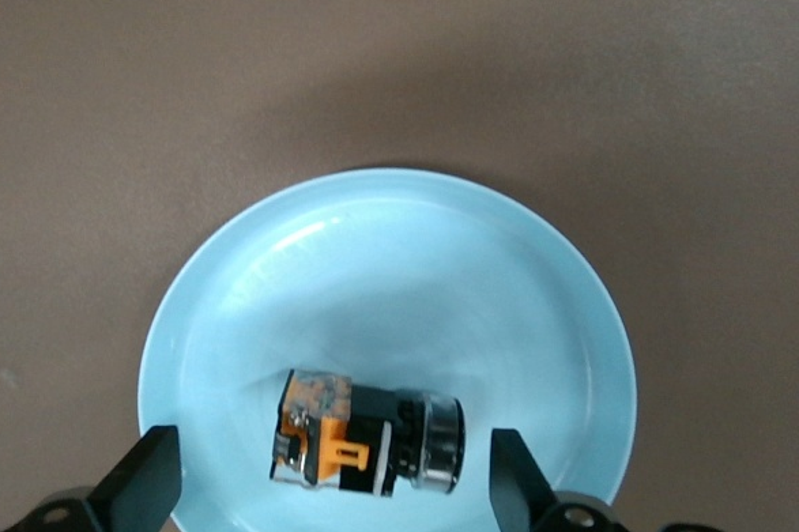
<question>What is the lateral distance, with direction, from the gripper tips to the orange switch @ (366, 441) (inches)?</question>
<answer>0.4 inches right</answer>
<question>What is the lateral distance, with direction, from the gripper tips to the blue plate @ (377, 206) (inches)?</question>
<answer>0.5 inches right</answer>
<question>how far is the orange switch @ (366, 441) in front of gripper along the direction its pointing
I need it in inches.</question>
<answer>0.5 inches</answer>
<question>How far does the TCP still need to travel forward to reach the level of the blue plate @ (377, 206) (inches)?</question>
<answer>1.1 inches</answer>
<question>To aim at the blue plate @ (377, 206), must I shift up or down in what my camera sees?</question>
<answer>up</answer>
